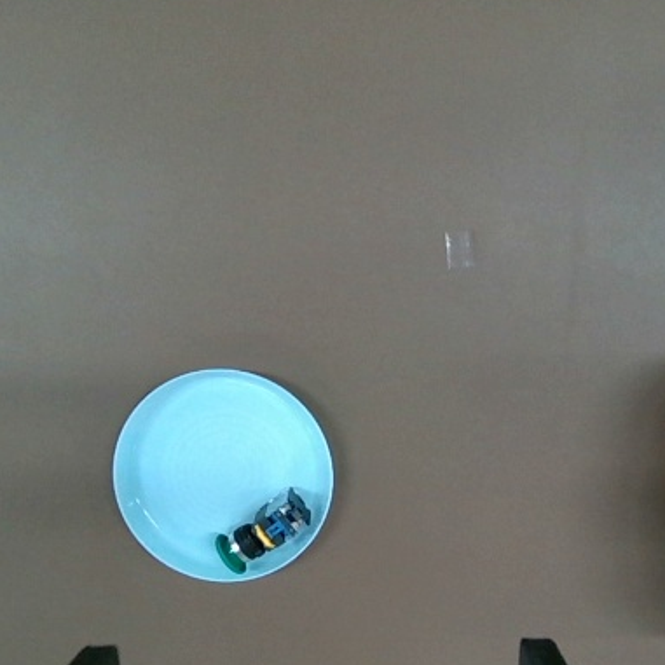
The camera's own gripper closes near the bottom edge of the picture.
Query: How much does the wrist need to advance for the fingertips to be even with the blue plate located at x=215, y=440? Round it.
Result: The blue plate located at x=215, y=440 is 16 inches ahead.
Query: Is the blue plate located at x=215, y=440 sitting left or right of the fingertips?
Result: I'm going with left.
